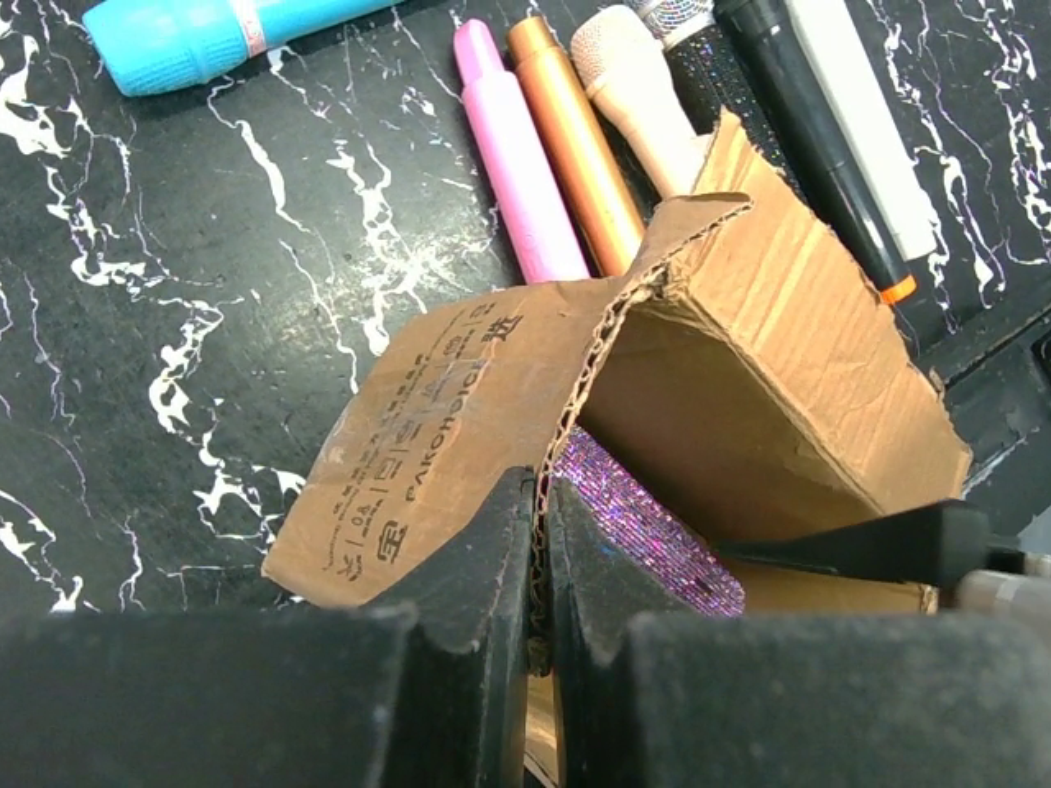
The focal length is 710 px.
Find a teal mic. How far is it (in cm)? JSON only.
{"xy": [171, 41], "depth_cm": 31.8}
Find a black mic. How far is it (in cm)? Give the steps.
Position in the image: (864, 237)
Endpoints: (790, 159), (843, 133)
Span in pixels = sqrt((843 - 790)^2 + (159 - 133)^2) = 59 px
Actual span: about 3.5 cm
Distance = focal length * actual span / span in pixels = 710 * 3.5 / 59 = 42.1 cm
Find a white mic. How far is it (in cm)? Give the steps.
Position in the image: (616, 50)
Endpoints: (613, 124), (672, 82)
Span in pixels = sqrt((672 - 613)^2 + (124 - 82)^2) = 72 px
Actual span: about 4.0 cm
Distance = focal length * actual span / span in pixels = 710 * 4.0 / 72 = 39.4 cm
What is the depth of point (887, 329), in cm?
26.6
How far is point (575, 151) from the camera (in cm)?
38.8
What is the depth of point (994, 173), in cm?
51.7
